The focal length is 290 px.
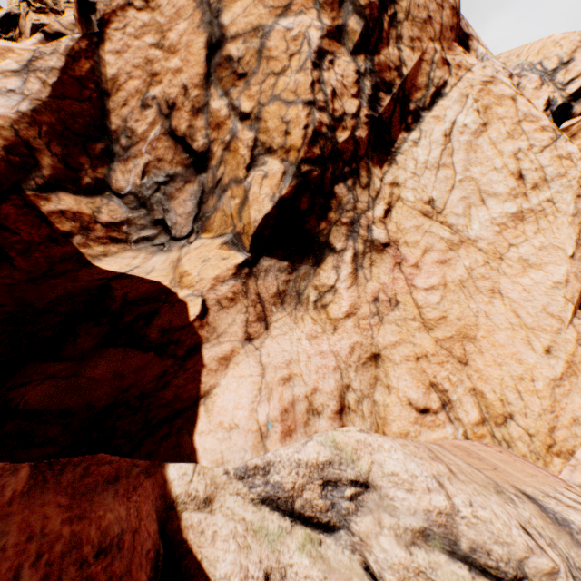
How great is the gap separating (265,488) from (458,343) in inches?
320

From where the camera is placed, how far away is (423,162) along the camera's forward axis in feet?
41.7

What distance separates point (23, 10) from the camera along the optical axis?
31.0m

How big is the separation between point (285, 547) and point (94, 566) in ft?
11.1

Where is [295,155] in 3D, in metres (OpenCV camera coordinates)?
(0.18, -4.78, 10.30)

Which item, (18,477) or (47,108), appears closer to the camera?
(18,477)

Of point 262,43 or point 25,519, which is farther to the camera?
point 262,43

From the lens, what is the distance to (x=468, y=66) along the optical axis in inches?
562

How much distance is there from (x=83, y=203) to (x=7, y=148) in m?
2.56

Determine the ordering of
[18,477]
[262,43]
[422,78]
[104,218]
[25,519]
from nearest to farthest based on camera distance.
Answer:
1. [25,519]
2. [18,477]
3. [262,43]
4. [104,218]
5. [422,78]

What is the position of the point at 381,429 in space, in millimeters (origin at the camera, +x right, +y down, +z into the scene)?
(2831, 4325, 9016)

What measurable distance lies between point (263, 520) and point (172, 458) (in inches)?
88.7

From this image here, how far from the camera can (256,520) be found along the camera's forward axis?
5.34 metres

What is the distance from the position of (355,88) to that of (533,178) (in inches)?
354

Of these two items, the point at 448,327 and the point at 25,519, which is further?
the point at 448,327

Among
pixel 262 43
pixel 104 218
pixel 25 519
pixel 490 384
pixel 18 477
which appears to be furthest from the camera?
pixel 104 218

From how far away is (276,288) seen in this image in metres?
10.9

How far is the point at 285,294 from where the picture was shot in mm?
11031

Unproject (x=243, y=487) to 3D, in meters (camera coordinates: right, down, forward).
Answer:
(-0.89, 3.73, 5.52)

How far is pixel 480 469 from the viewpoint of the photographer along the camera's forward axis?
608 cm

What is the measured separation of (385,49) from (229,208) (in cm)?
954

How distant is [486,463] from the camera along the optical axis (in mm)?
6500

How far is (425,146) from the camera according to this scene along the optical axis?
506 inches
